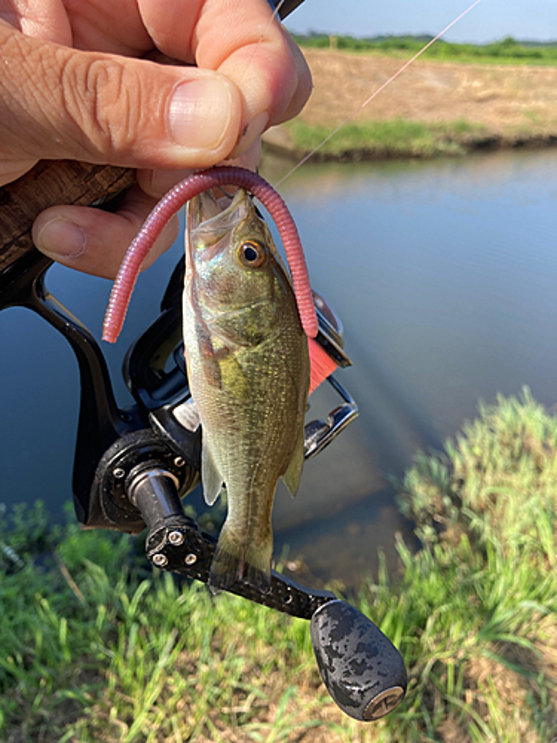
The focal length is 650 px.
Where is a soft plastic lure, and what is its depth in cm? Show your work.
Location: (181, 201)
Endpoints: (124, 259), (294, 226)
Apparent size = √((294 - 124)² + (259 - 226)²) = 173 px
Physical size ≈ 4.5 cm
Depth = focal length · physical size / apparent size = 650 · 4.5 / 173 = 16.9 cm
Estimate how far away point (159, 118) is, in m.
0.19
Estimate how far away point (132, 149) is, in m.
0.19
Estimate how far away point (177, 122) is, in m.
0.18
